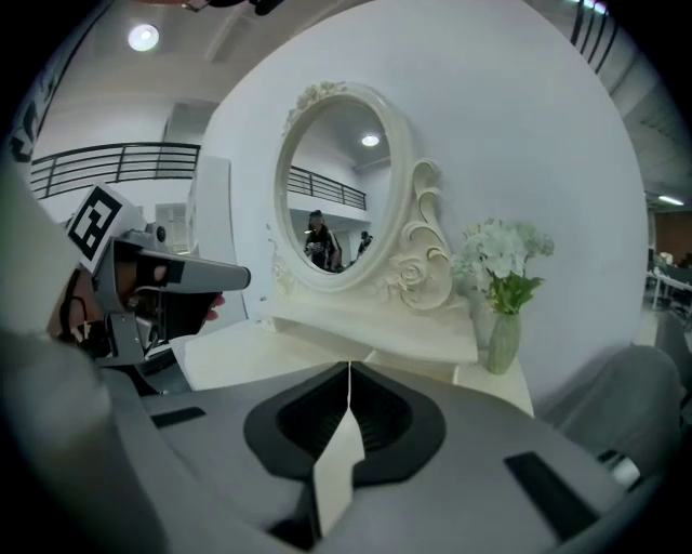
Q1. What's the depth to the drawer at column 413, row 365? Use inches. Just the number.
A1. 9.7

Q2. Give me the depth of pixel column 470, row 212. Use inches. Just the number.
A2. 10.5

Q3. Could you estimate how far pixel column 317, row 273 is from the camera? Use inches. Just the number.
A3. 20.1

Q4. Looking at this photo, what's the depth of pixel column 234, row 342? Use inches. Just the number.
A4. 19.8

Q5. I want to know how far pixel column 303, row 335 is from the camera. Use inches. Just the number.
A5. 20.2

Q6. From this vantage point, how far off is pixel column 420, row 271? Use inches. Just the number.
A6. 12.3

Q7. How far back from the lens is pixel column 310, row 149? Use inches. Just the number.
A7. 18.8

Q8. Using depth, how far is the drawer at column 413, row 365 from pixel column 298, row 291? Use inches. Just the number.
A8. 17.9

